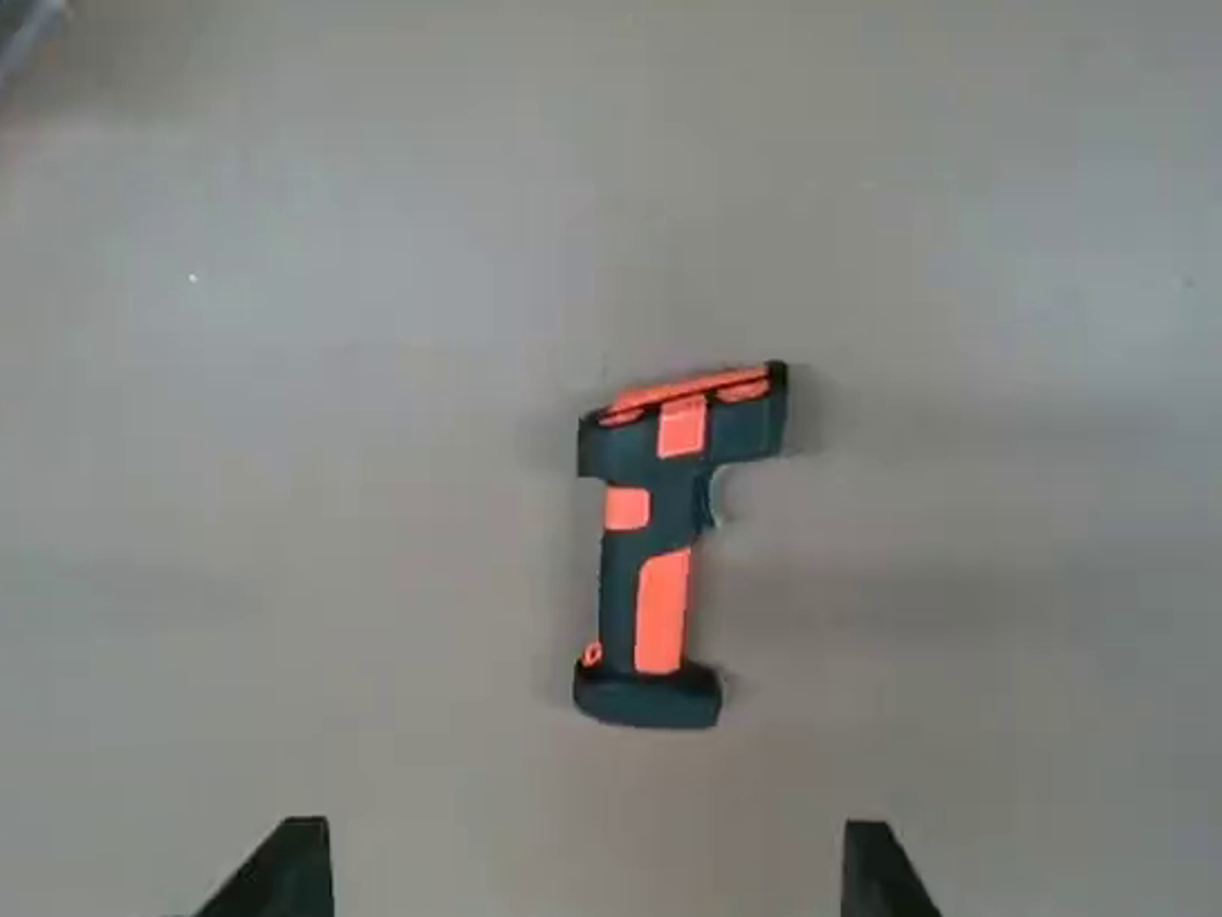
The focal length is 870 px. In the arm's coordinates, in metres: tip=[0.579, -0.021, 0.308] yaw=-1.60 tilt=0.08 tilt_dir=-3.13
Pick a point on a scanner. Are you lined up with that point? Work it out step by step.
Scanner: at (658, 539)
Going straight down, the gripper lands at: (629, 540)
Error right in the image ≈ 0.014 m
Error up in the image ≈ 0.000 m
Image right, in the arm's axes = (cos(yaw), sin(yaw)) = (cos(-1.60), sin(-1.60)) = (-0.029, -1.000)
Image up, in the arm's axes = (-sin(yaw), cos(yaw)) = (1.000, -0.029)
Move = error right × image right + error up × image up = 0.014 × (-0.029, -1.000) + 0.000 × (1.000, -0.029) = (0.000, -0.014) m
Target = tip + move = (0.579, -0.021) + (0.000, -0.014) = (0.579, -0.035) m
Distance to move = √(0.000² + (-0.014)²) = 0.014 m
Lined up (within 0.02 m)? 0.014 < 0.02, so yes
